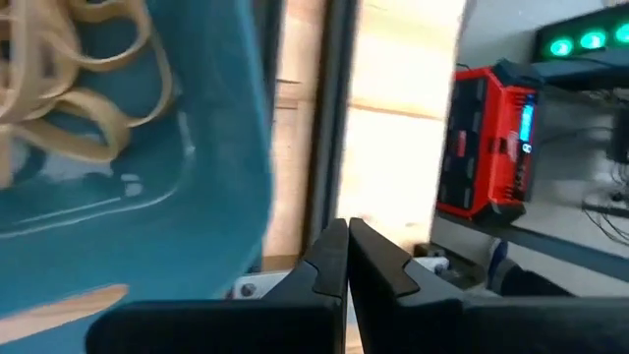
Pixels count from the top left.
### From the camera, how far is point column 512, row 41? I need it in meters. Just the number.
1.493

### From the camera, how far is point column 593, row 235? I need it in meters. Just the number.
1.836

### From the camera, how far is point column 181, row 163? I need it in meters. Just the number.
0.204

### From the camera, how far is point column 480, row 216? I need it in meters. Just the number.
1.064

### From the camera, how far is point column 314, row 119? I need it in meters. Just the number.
0.243

